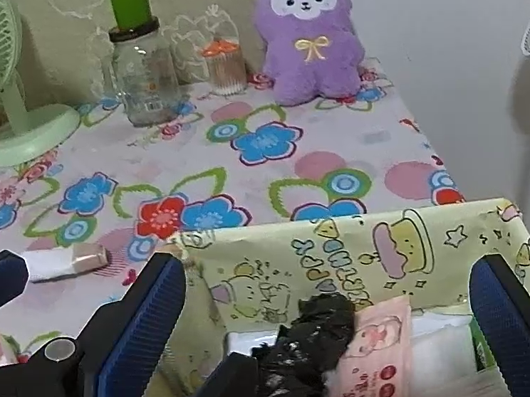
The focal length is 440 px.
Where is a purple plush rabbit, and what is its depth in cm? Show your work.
Location: (315, 53)
Edges: (263, 39), (350, 23)
Size in the image = sqrt((350 - 263)**2 + (39 - 23)**2) = 88 px
Actual size ~ 12.2 cm
Depth = focal length * actual size / size in the image = 440 * 12.2 / 88 = 61.0 cm
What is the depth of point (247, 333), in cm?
26.6
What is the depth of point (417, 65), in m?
0.754
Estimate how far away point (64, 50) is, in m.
0.645
